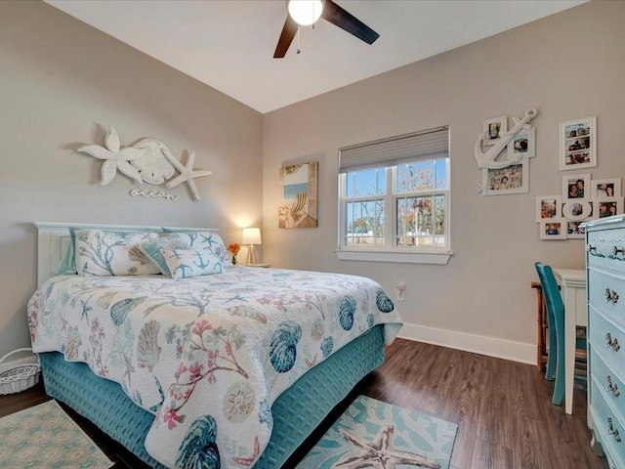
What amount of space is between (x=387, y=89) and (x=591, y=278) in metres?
2.51

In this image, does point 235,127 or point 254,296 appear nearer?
point 254,296

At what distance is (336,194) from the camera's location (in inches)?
133

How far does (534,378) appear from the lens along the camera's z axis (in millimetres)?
2020

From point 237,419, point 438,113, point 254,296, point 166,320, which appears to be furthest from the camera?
point 438,113

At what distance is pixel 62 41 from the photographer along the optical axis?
225 centimetres

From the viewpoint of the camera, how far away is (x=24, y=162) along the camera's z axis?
6.81 ft

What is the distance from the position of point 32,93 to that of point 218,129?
1.67m

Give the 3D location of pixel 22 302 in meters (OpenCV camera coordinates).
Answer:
(-2.12, 0.50, 2.07)

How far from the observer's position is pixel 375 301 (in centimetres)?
201

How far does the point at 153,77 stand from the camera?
2852 millimetres

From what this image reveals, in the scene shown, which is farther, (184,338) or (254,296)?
(254,296)

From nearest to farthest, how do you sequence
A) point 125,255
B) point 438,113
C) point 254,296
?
point 254,296 < point 125,255 < point 438,113

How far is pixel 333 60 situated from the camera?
9.35 feet

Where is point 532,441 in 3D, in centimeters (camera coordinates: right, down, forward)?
(109, 102, 140)

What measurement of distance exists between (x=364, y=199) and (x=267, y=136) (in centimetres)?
179

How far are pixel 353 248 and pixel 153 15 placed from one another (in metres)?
2.80

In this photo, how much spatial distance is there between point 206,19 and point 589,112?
3.08m

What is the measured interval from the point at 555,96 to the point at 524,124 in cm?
27

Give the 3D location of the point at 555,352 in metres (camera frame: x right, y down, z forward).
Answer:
(1.63, 0.79, 1.90)

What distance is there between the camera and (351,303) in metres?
1.72

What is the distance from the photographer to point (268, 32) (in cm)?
249

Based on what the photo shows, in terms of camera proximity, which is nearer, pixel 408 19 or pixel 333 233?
pixel 408 19
